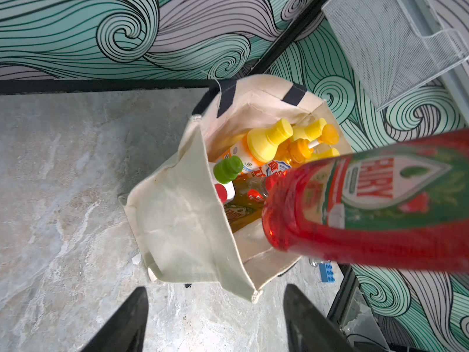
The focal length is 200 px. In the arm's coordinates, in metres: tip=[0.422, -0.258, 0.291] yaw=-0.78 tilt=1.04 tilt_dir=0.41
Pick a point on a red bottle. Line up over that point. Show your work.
Red bottle: at (398, 206)
Going straight down, the gripper lands at: (119, 286)
Gap right in the picture: about 0.088 m
Gap up in the picture: about 0.041 m
Picture right, in the arm's axes = (cos(yaw), sin(yaw)) = (cos(-0.78), sin(-0.78)) = (0.711, -0.703)
Picture up, in the arm's axes = (-sin(yaw), cos(yaw)) = (0.703, 0.711)
Move = gap right * picture right + gap up * picture up = 0.088 * (0.711, -0.703) + 0.041 * (0.703, 0.711) = (0.091, -0.033) m
Target = tip + move = (0.422, -0.258) + (0.091, -0.033) = (0.513, -0.291) m
Distance to move = sqrt(0.091^2 + (-0.033)^2) = 0.097 m
Already lined up (within 0.02 m)? 0.097 >= 0.02, so no
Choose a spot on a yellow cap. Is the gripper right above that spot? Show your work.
Yellow cap: at (265, 140)
Going straight down, the gripper lands at: (119, 286)
Gap right in the picture: about 0.135 m
Gap up in the picture: about 0.187 m
Picture right, in the arm's axes = (cos(yaw), sin(yaw)) = (cos(-0.78), sin(-0.78)) = (0.711, -0.703)
Picture up, in the arm's axes = (-sin(yaw), cos(yaw)) = (0.703, 0.711)
Move = gap right * picture right + gap up * picture up = 0.135 * (0.711, -0.703) + 0.187 * (0.703, 0.711) = (0.227, 0.038) m
Target = tip + move = (0.422, -0.258) + (0.227, 0.038) = (0.649, -0.220) m
Distance to move = sqrt(0.227^2 + 0.038^2) = 0.230 m
Lined up (within 0.02 m)? 0.230 >= 0.02, so no
